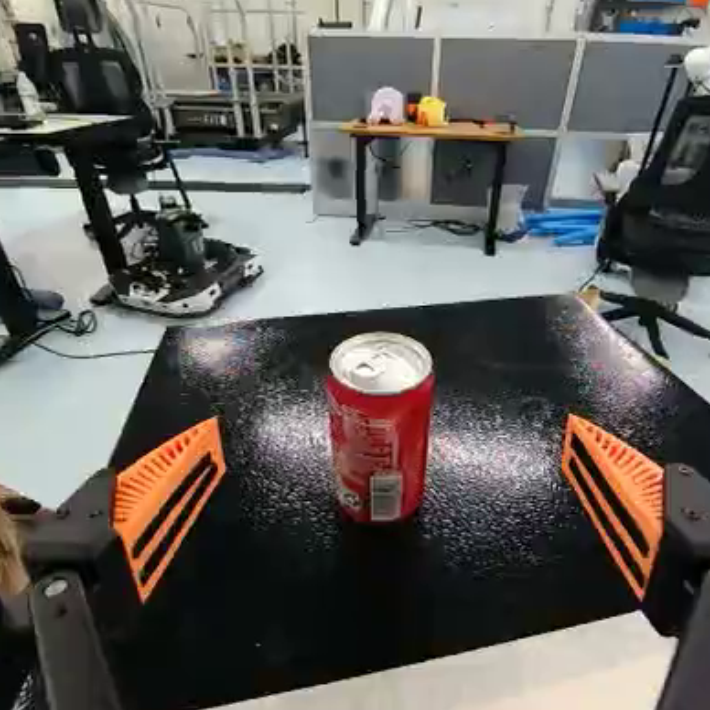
Q: Does the width of the red drink can exceed 10 cm? Write 1 for yes and 0 for no.
A: 0
Q: Measure the red drink can for me, longest side. I need it in cm.
A: 11.4
Q: Depth of the black fridge from the viewer? I need it in cm.
A: 23.7
